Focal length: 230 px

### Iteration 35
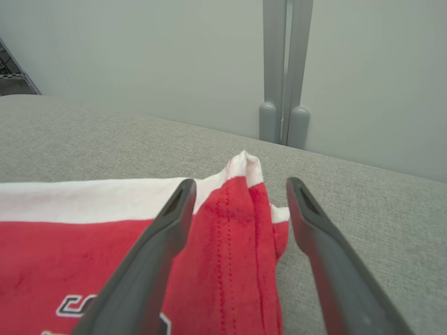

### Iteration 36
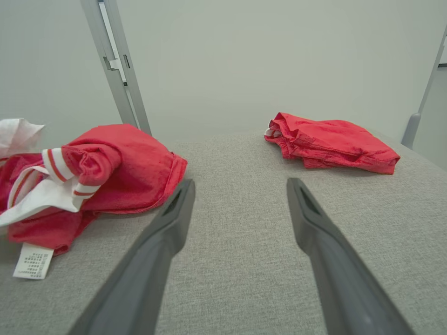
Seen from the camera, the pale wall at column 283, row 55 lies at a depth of 664mm.
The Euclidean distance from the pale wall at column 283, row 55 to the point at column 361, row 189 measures 524mm.
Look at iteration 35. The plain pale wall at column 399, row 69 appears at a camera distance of 336mm.
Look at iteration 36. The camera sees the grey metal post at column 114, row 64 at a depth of 647mm.
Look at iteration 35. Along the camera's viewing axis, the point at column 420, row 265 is 125mm out.
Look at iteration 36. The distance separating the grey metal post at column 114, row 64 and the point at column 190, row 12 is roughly 253mm.
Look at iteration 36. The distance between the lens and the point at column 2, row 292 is 201mm.
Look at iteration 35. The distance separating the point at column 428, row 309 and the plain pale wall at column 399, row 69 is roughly 357mm.
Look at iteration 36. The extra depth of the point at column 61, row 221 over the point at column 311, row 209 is 139mm.
